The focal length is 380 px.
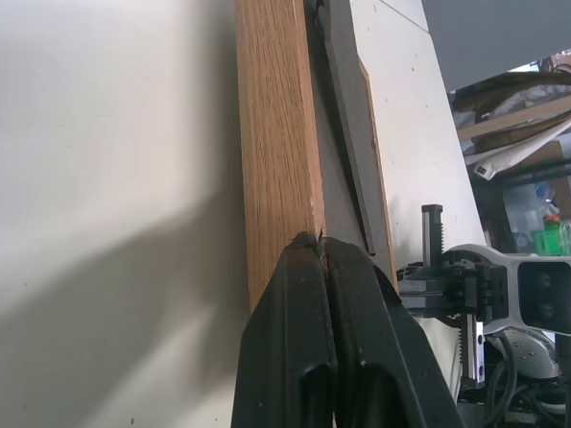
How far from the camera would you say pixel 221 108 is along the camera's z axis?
0.463ft

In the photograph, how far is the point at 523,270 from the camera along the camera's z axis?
22.8 centimetres

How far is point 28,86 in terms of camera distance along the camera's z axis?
0.090 meters

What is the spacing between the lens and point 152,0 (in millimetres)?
126

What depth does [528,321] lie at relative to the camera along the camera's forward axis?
0.221 meters

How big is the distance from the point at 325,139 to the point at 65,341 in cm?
9.9

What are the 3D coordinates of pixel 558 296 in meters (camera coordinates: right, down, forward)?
(0.154, 0.046, 0.209)

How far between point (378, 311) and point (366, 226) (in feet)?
0.311

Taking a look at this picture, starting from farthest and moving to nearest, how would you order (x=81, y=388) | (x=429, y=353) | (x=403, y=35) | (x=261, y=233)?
(x=403, y=35) > (x=261, y=233) > (x=81, y=388) > (x=429, y=353)

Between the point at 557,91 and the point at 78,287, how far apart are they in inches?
52.84

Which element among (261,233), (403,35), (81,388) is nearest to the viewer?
(81,388)

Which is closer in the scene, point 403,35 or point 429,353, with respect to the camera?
point 429,353

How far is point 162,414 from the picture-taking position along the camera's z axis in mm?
102

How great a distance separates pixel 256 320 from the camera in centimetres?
6.7

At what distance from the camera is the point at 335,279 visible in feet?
0.239

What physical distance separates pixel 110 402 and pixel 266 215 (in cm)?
6.3

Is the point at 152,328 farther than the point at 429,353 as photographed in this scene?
Yes

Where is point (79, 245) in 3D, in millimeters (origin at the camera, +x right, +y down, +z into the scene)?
(-50, 8, 92)

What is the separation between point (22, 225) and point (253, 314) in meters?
0.056

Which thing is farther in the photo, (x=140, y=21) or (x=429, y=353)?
(x=140, y=21)

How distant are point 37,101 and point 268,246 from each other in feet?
0.228

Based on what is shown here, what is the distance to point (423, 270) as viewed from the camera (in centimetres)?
25.0

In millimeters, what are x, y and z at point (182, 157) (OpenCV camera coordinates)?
(-33, -18, 122)
